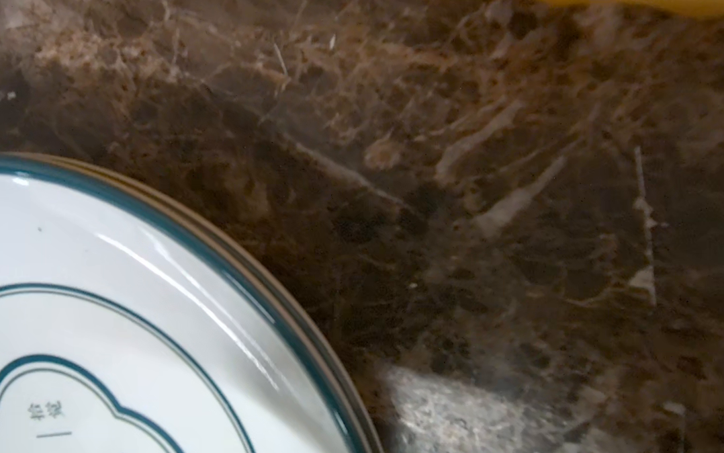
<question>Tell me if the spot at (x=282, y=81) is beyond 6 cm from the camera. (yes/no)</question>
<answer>Yes.</answer>
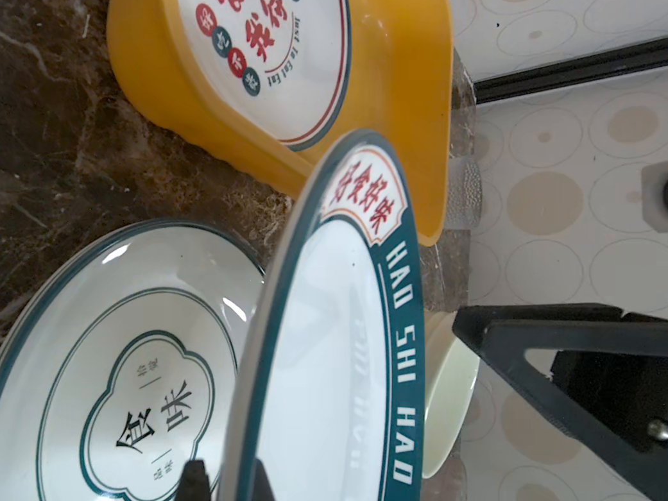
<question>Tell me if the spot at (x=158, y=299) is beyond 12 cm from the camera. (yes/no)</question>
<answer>Yes.</answer>
